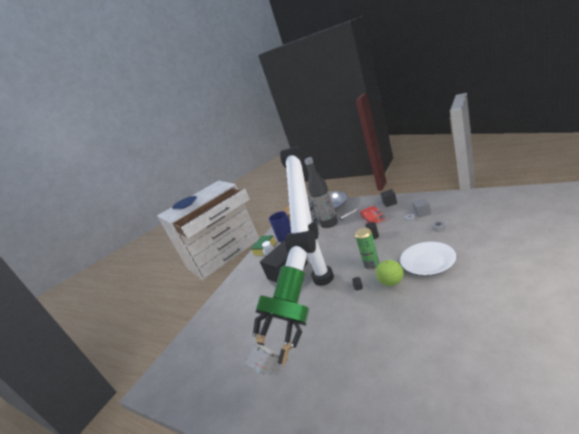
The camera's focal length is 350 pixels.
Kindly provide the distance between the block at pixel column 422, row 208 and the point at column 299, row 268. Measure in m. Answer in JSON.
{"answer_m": 0.68}
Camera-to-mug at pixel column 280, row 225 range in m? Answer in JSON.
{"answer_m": 1.45}
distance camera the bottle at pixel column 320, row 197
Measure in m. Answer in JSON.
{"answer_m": 1.40}
